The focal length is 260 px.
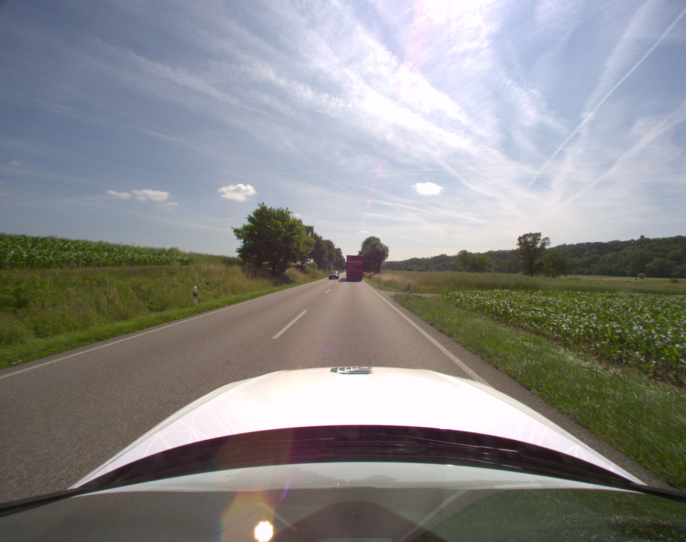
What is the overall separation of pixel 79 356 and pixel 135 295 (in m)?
6.49

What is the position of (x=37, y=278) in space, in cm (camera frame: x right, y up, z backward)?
(-1064, -31, -881)

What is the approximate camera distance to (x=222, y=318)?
28.4 feet

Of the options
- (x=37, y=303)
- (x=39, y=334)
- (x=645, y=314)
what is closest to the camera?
(x=39, y=334)

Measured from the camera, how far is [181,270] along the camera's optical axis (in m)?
16.7

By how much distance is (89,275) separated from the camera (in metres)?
10.6

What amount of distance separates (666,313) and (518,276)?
1571 centimetres

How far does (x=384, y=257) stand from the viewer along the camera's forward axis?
6044cm

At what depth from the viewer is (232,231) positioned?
30551mm

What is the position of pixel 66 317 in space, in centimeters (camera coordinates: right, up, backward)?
(-798, -135, -728)

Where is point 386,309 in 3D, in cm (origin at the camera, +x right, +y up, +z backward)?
(152, -156, -1021)

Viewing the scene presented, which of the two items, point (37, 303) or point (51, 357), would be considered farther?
point (37, 303)

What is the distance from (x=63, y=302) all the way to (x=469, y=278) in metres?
25.2

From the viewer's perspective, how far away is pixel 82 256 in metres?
12.7

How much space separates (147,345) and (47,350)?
1.64 metres

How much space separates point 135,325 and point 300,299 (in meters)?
7.96

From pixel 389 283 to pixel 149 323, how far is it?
22989 millimetres

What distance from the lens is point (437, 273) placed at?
1048 inches

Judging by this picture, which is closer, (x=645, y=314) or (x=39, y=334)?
(x=39, y=334)

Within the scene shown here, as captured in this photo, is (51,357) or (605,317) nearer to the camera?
(51,357)

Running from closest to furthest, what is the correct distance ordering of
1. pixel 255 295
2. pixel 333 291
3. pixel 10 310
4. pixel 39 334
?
pixel 10 310 < pixel 39 334 < pixel 255 295 < pixel 333 291

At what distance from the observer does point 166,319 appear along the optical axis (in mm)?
8148

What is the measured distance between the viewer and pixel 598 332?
6.11 metres
